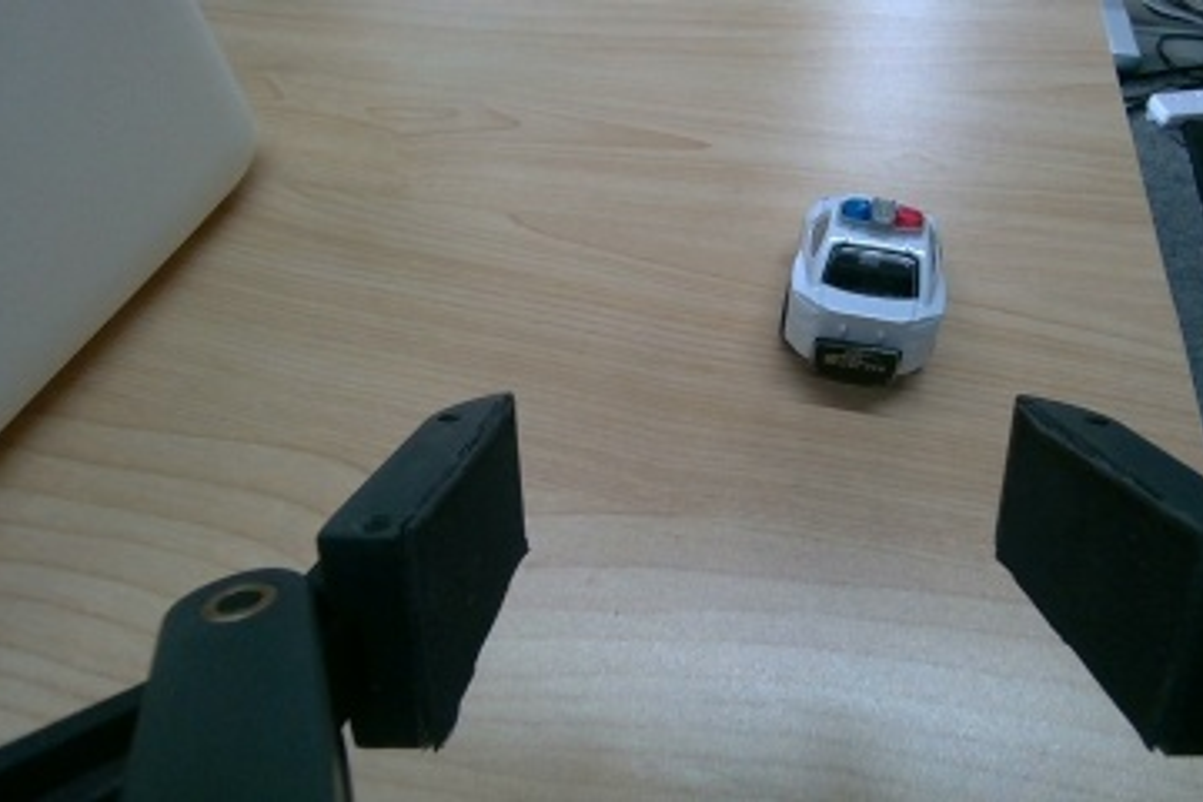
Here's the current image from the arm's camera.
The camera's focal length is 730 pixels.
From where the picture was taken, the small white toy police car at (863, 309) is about 0.179 m away.
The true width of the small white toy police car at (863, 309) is 0.039 m.
